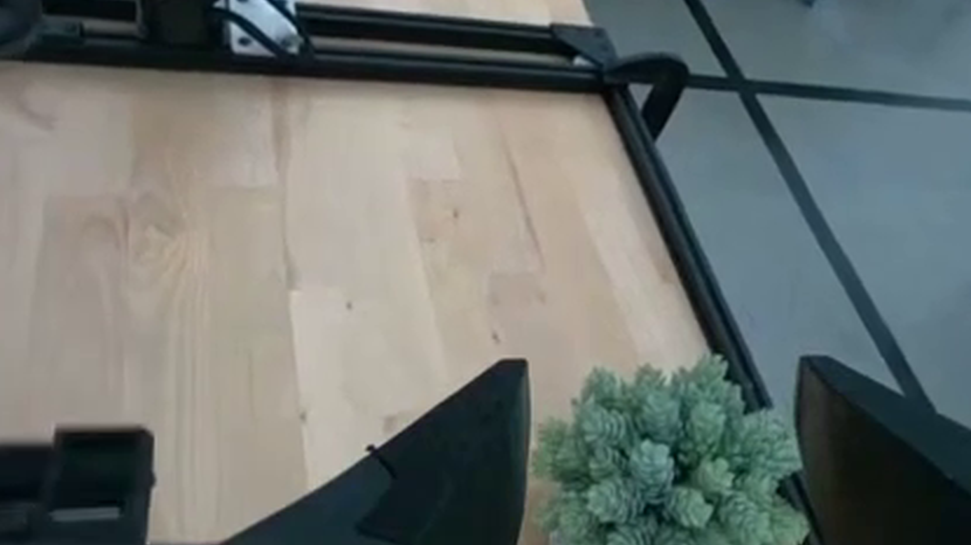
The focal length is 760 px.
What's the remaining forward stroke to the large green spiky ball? about 203 mm
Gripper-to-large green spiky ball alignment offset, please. right: 29 mm, then down: 192 mm
